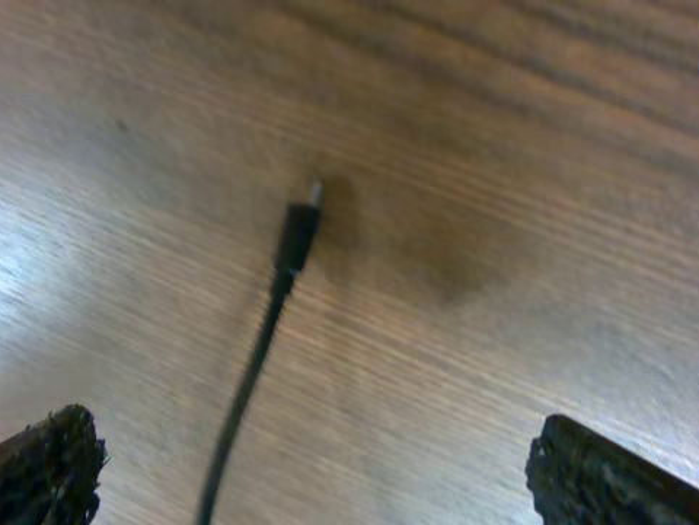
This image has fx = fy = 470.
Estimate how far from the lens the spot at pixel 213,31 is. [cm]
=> I'd estimate 13.0 cm.
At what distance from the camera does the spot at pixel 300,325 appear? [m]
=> Roughly 0.141 m.
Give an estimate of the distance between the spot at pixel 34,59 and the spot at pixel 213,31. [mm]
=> About 61 mm apart.
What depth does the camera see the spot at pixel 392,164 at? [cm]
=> I'd estimate 12.8 cm.
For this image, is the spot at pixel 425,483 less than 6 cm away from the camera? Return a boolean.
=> false
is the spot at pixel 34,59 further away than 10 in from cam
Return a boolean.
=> false
